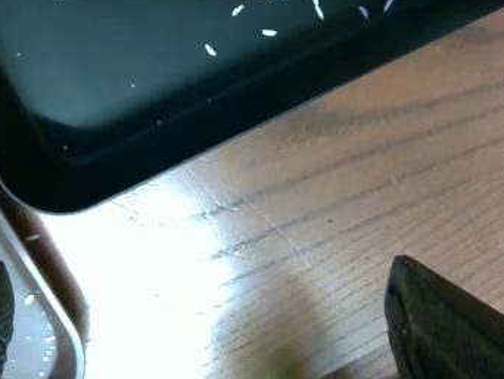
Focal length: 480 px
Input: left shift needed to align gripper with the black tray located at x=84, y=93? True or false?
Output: true
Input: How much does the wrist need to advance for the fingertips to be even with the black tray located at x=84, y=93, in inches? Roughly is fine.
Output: 5 inches
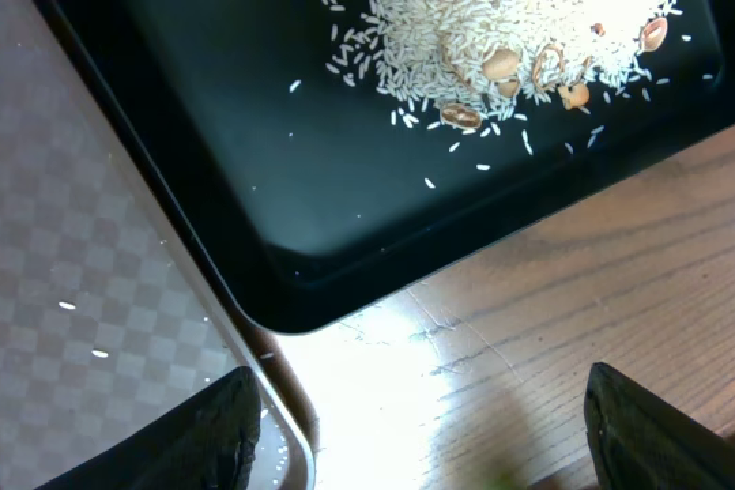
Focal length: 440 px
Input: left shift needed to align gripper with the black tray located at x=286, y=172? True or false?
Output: true
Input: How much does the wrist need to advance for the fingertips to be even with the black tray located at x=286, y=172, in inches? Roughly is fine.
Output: 5 inches
